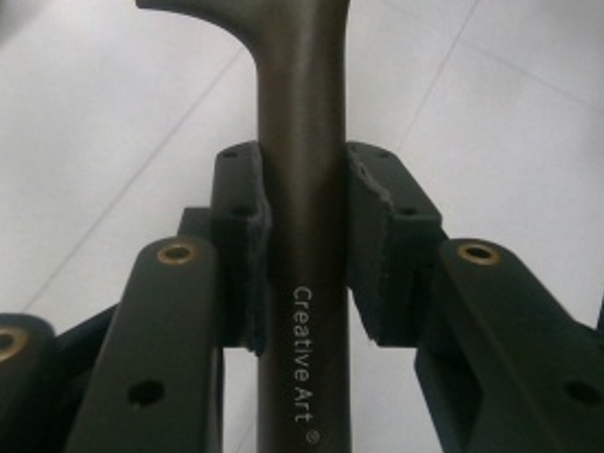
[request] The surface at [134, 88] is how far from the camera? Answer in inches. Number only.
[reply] 8.5
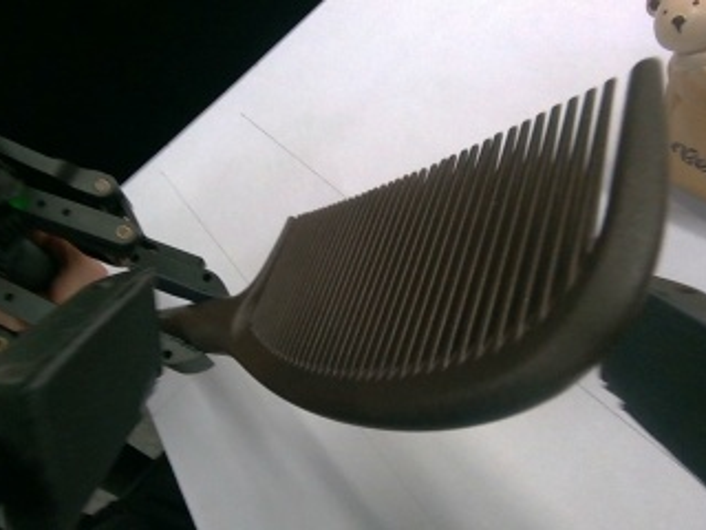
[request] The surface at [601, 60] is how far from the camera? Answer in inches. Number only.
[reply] 12.1
